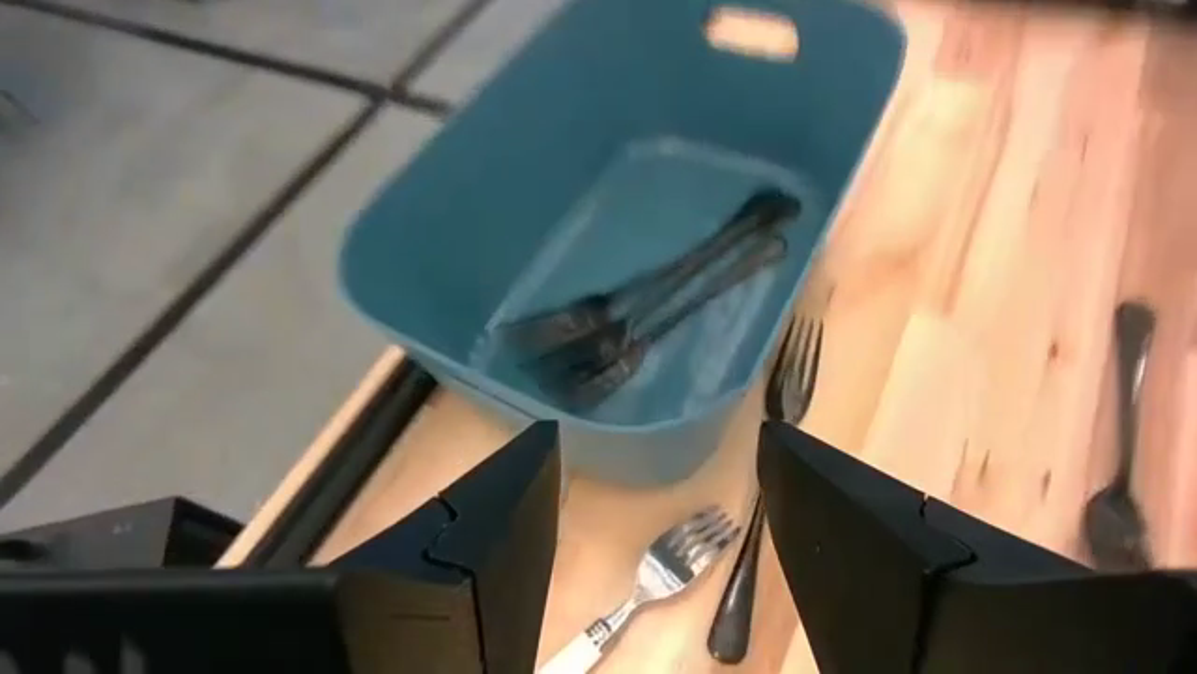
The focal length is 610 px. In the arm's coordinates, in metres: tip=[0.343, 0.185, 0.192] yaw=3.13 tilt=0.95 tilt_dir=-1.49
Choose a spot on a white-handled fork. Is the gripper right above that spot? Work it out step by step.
White-handled fork: pixel (636, 598)
Going straight down, the gripper lands at: (683, 628)
Gap right in the image ≈ -0.020 m
Gap up in the image ≈ 0.013 m
Image right, in the arm's axes = (cos(yaw), sin(yaw)) = (cos(3.13), sin(3.13)) = (-1.000, 0.012)
Image up, in the arm's axes = (-sin(yaw), cos(yaw)) = (-0.012, -1.000)
Move = gap right × image right + gap up × image up = -0.020 × (-1.000, 0.012) + 0.013 × (-0.012, -1.000) = (0.020, -0.013) m
New position = tip + move = (0.343, 0.185) + (0.020, -0.013) = (0.363, 0.172) m
Length of the move = √(0.020² + (-0.013)²) = 0.024 m
Lined up (within 0.02 m)? 0.024 ≥ 0.02, so no
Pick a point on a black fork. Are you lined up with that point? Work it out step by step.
Black fork: pixel (792, 388)
Going straight down, the gripper lands at: (683, 628)
Gap right in the image ≈ 0.065 m
Gap up in the image ≈ 0.114 m
Image right, in the arm's axes = (cos(yaw), sin(yaw)) = (cos(3.13), sin(3.13)) = (-1.000, 0.012)
Image up, in the arm's axes = (-sin(yaw), cos(yaw)) = (-0.012, -1.000)
Move = gap right × image right + gap up × image up = 0.065 × (-1.000, 0.012) + 0.114 × (-0.012, -1.000) = (-0.066, -0.113) m
New position = tip + move = (0.343, 0.185) + (-0.066, -0.113) = (0.277, 0.072) m
Length of the move = √((-0.066)² + (-0.113)²) = 0.131 m
Lined up (within 0.02 m)? 0.131 ≥ 0.02, so no
